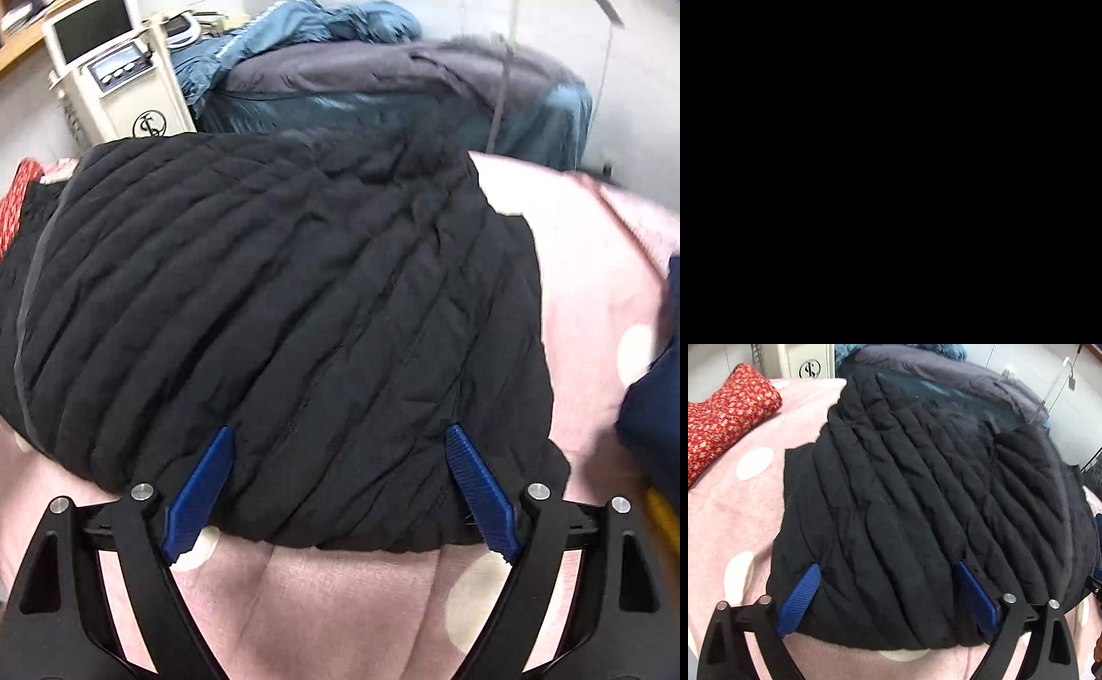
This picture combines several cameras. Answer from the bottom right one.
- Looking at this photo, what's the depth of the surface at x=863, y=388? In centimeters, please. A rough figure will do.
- 16 centimeters.
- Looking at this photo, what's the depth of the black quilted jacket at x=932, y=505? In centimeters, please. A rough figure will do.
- 13 centimeters.
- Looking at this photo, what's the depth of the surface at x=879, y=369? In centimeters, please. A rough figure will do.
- 85 centimeters.
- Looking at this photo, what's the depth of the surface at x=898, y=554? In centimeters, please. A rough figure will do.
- 11 centimeters.
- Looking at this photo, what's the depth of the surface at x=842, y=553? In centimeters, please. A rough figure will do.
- 11 centimeters.
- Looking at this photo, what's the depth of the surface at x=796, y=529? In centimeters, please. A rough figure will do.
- 11 centimeters.
